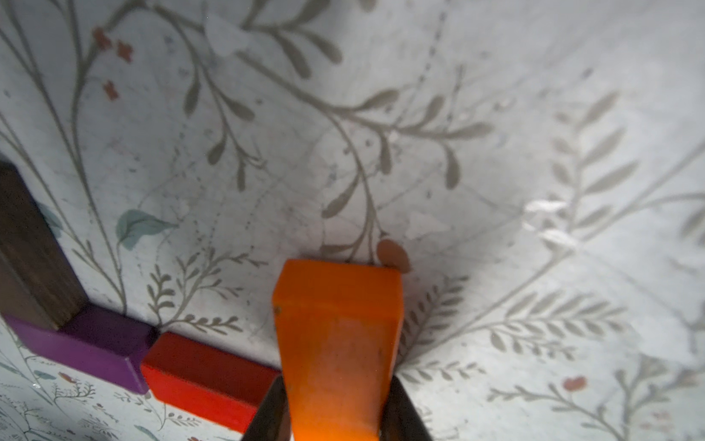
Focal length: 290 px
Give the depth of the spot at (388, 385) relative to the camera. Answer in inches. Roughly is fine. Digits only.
3
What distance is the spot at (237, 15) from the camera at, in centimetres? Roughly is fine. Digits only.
5
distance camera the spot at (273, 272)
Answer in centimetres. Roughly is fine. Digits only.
8
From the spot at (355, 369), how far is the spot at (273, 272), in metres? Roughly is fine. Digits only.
0.03
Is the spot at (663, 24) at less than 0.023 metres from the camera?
no
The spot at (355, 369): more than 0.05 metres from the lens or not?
yes
